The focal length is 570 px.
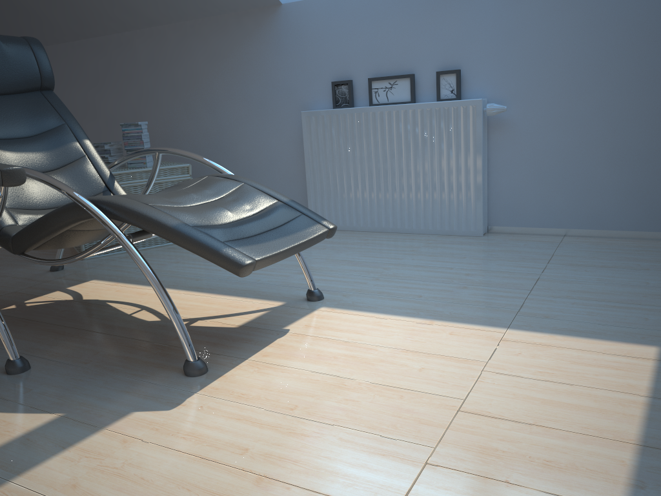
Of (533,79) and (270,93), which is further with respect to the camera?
(270,93)

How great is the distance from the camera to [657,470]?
120 cm

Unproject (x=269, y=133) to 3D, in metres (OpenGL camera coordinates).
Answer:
(-0.44, 0.82, -4.10)

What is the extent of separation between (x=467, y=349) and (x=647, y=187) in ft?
6.03

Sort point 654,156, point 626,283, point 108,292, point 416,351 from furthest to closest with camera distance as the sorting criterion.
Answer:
point 654,156 → point 108,292 → point 626,283 → point 416,351

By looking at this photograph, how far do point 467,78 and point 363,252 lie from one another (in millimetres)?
1201

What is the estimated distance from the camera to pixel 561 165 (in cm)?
322

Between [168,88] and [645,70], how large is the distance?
3273 millimetres

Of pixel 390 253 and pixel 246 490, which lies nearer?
pixel 246 490

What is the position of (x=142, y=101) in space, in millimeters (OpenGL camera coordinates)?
(-1510, 1177, -4610)

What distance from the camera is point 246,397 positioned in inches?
64.5

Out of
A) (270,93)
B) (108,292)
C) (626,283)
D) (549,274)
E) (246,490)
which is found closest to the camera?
(246,490)

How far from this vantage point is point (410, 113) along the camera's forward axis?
136 inches

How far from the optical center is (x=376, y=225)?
12.2ft

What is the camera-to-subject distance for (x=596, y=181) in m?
3.16

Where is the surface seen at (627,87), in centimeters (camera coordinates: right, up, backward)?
(155, 84, -298)

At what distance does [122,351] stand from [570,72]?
264 cm

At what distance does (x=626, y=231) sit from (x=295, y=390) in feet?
7.65

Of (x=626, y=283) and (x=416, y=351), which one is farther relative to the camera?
(x=626, y=283)

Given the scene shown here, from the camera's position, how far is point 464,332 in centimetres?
199

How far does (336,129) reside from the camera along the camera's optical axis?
3704mm

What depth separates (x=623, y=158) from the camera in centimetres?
307

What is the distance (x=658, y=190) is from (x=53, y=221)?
2.90 meters
